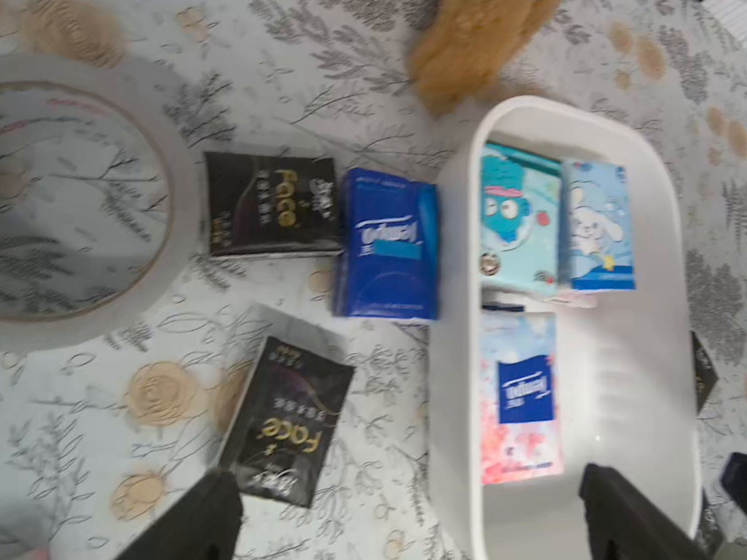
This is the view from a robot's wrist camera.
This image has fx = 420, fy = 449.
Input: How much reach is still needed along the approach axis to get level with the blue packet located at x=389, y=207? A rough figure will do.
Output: Roughly 15 centimeters
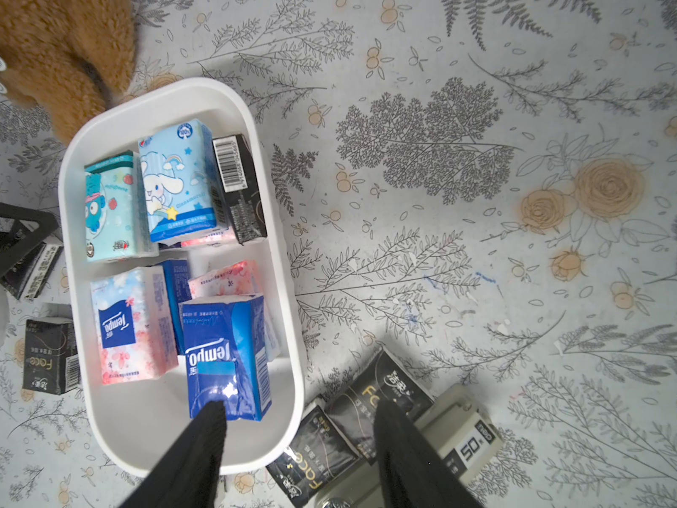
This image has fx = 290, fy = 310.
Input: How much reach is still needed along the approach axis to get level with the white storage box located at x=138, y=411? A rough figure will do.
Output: Roughly 9 centimeters
